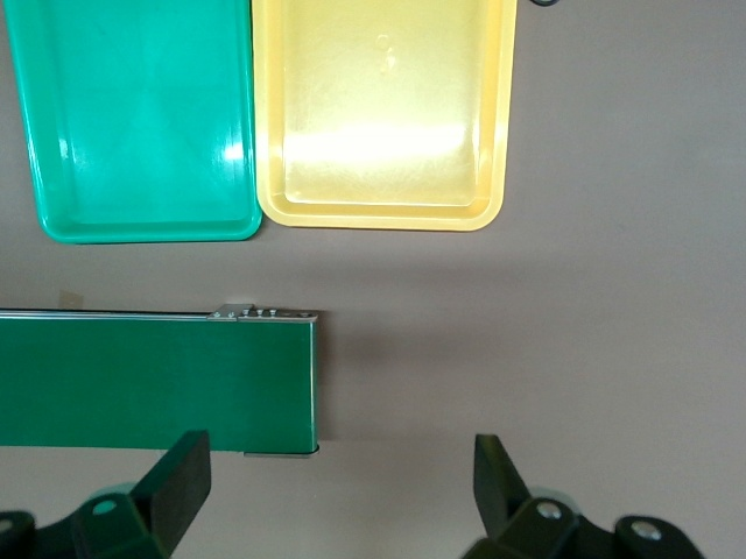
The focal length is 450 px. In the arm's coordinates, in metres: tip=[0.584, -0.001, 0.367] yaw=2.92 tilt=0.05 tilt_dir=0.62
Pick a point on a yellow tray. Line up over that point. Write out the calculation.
Yellow tray: pixel (381, 93)
Going straight down, the gripper lands at: (373, 284)
Error right in the image ≈ 0.013 m
Error up in the image ≈ 0.213 m
Image right, in the arm's axes = (cos(yaw), sin(yaw)) = (cos(2.92), sin(2.92)) = (-0.976, 0.220)
Image up, in the arm's axes = (-sin(yaw), cos(yaw)) = (-0.220, -0.976)
Move = error right * image right + error up * image up = 0.013 * (-0.976, 0.220) + 0.213 * (-0.220, -0.976) = (-0.060, -0.205) m
New position = tip + move = (0.584, -0.001) + (-0.060, -0.205) = (0.524, -0.206) m
Distance to move = sqrt((-0.060)^2 + (-0.205)^2) = 0.214 m
Already lined up (within 0.02 m)? 0.214 >= 0.02, so no
